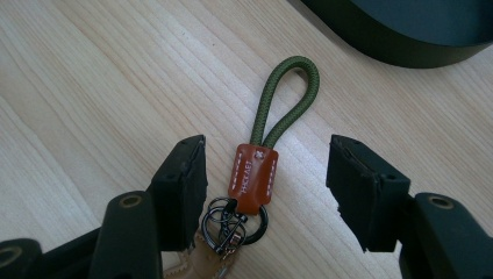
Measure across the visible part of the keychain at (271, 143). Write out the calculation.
Physical size ≈ 12.8 cm
Edges: (221, 253), (310, 60)
Apparent size = √((310 − 221)² + (253 − 60)²) = 213 px
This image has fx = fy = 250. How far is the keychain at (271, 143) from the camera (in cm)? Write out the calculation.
Depth = focal length × physical size ÷ apparent size = 250 × 12.8 ÷ 213 = 15.0 cm
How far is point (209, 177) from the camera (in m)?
0.16
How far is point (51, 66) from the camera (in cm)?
16.8
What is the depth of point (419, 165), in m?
0.16
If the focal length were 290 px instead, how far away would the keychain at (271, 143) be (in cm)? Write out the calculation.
Depth = focal length × physical size ÷ apparent size = 290 × 12.8 ÷ 213 = 17.4 cm
